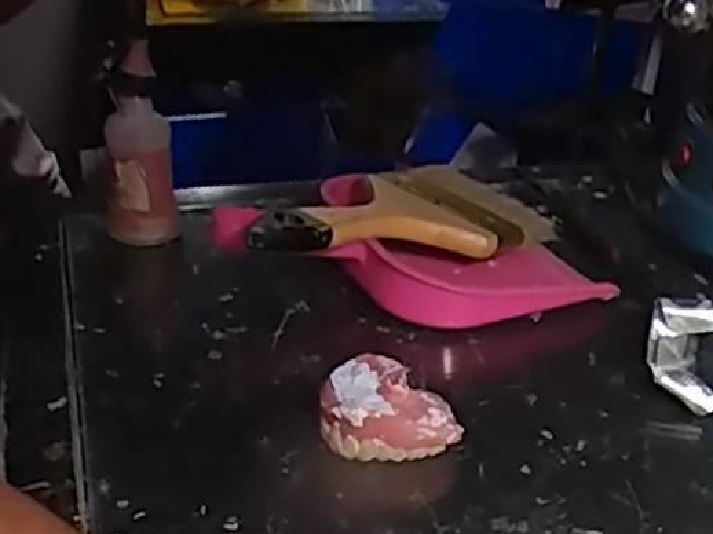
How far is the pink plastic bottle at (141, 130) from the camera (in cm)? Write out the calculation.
Edge pixels: (130, 42), (147, 245)
Actual size ≈ 11.9 cm
Size in pixels = √((147 − 130)² + (245 − 42)²) = 204 px
Focal length ≈ 900 px
Depth = focal length × actual size / size in pixels = 900 × 11.9 / 204 = 52.5 cm
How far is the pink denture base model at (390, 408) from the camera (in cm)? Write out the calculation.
Edge pixels: (320, 428), (463, 428)
Actual size ≈ 6.5 cm
Size in pixels = 463 − 320 = 143 px
Depth = focal length × actual size / size in pixels = 900 × 6.5 / 143 = 40.9 cm
